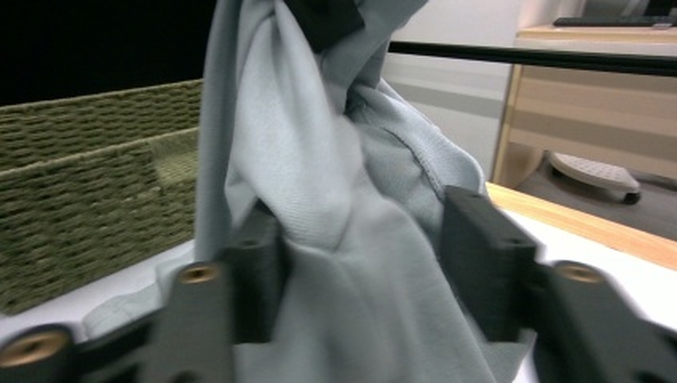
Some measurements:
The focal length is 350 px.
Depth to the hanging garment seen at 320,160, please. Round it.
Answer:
Close to 9 cm.
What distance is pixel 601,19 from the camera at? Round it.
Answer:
119 cm.
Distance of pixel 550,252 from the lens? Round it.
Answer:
Close to 33 cm.
